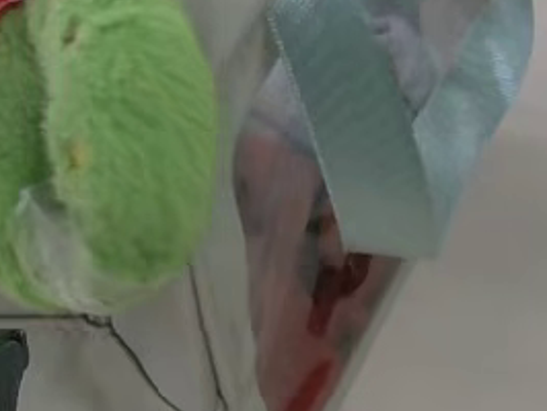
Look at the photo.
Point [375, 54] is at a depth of 0.16 meters.
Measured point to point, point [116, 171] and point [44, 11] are 0.03 meters apart.
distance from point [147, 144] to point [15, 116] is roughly 0.03 meters
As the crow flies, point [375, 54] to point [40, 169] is 0.07 meters.
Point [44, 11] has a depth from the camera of 0.12 meters.
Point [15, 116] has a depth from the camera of 0.12 meters.
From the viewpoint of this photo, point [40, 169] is 0.12 meters away.
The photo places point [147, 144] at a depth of 0.11 meters.
